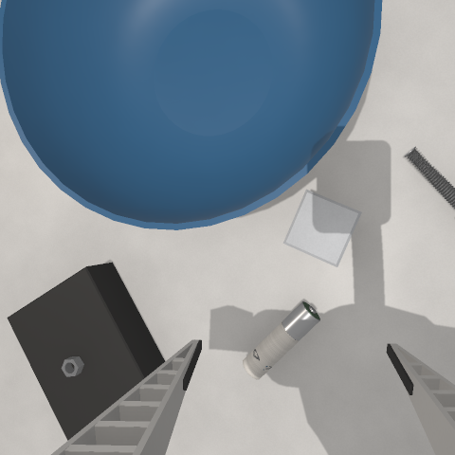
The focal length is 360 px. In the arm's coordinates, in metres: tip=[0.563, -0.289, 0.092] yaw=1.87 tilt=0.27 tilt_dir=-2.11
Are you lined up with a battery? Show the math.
Battery: at (281, 340)
Going straight down, the gripper lands at: (302, 325)
Gap right in the picture ~ -0.012 m
Gap up in the picture ~ -0.009 m
Picture right, in the arm's axes = (cos(yaw), sin(yaw)) = (cos(1.87), sin(1.87)) = (-0.295, 0.956)
Picture up, in the arm's axes = (-sin(yaw), cos(yaw)) = (-0.956, -0.295)
Move = gap right * picture right + gap up * picture up = -0.012 * (-0.295, 0.956) + (-0.009) * (-0.956, -0.295) = (0.012, -0.009) m
Target = tip + move = (0.563, -0.289) + (0.012, -0.009) = (0.575, -0.298) m
Length of the move = sqrt(0.012**2 + (-0.009)**2) = 0.015 m
Lined up (within 0.02 m)? 0.015 < 0.02, so yes
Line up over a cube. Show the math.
Cube: at (322, 227)
Going straight down, the gripper lands at: (302, 325)
Gap right in the picture ~ 0.010 m
Gap up in the picture ~ 0.053 m
Picture right, in the arm's axes = (cos(yaw), sin(yaw)) = (cos(1.87), sin(1.87)) = (-0.295, 0.956)
Picture up, in the arm's axes = (-sin(yaw), cos(yaw)) = (-0.956, -0.295)
Move = gap right * picture right + gap up * picture up = 0.010 * (-0.295, 0.956) + 0.053 * (-0.956, -0.295) = (-0.054, -0.006) m
Target = tip + move = (0.563, -0.289) + (-0.054, -0.006) = (0.509, -0.295) m
Length of the move = sqrt((-0.054)**2 + (-0.006)**2) = 0.054 m
Lined up already (within 0.02 m)? 0.054 >= 0.02, so no
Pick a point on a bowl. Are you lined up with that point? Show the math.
Bowl: at (182, 98)
Going straight down, the gripper lands at: (302, 325)
Gap right in the picture ~ -0.077 m
Gap up in the picture ~ 0.130 m
Picture right, in the arm's axes = (cos(yaw), sin(yaw)) = (cos(1.87), sin(1.87)) = (-0.295, 0.956)
Picture up, in the arm's axes = (-sin(yaw), cos(yaw)) = (-0.956, -0.295)
Move = gap right * picture right + gap up * picture up = -0.077 * (-0.295, 0.956) + 0.130 * (-0.956, -0.295) = (-0.102, -0.112) m
Target = tip + move = (0.563, -0.289) + (-0.102, -0.112) = (0.461, -0.401) m
Length of the move = sqrt((-0.102)**2 + (-0.112)**2) = 0.151 m
Lined up (within 0.02 m)? 0.151 >= 0.02, so no
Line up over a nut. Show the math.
Nut: at (68, 366)
Going straight down, the gripper lands at: (302, 325)
Gap right in the picture ~ -0.133 m
Gap up in the picture ~ -0.029 m
Picture right, in the arm's axes = (cos(yaw), sin(yaw)) = (cos(1.87), sin(1.87)) = (-0.295, 0.956)
Picture up, in the arm's axes = (-sin(yaw), cos(yaw)) = (-0.956, -0.295)
Move = gap right * picture right + gap up * picture up = -0.133 * (-0.295, 0.956) + (-0.029) * (-0.956, -0.295) = (0.067, -0.119) m
Target = tip + move = (0.563, -0.289) + (0.067, -0.119) = (0.630, -0.408) m
Length of the move = sqrt(0.067**2 + (-0.119)**2) = 0.137 m
Lined up already (within 0.02 m)? 0.137 >= 0.02, so no
